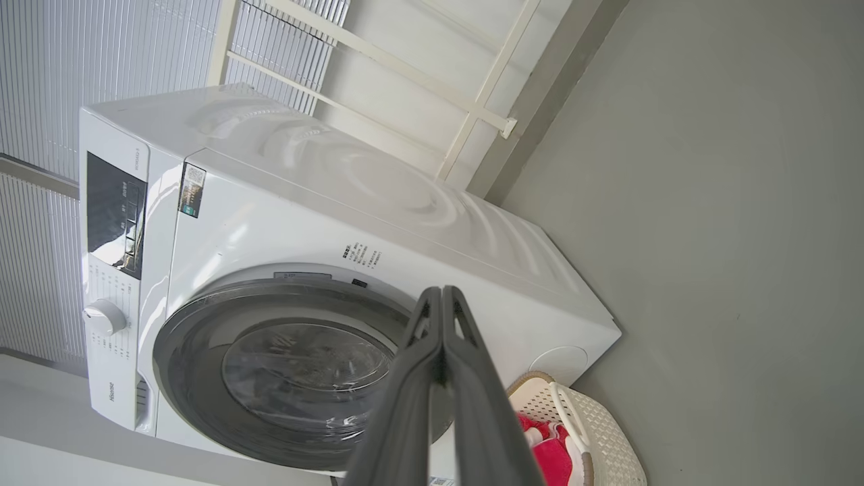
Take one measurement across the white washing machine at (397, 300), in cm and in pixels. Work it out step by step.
Real span ≈ 80.9 cm
Edges: (82, 240), (614, 342)
Span in the image = √((614 - 82)² + (342 - 240)²) = 542 px
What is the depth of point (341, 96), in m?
1.312
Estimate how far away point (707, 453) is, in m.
0.405
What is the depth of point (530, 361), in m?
0.575
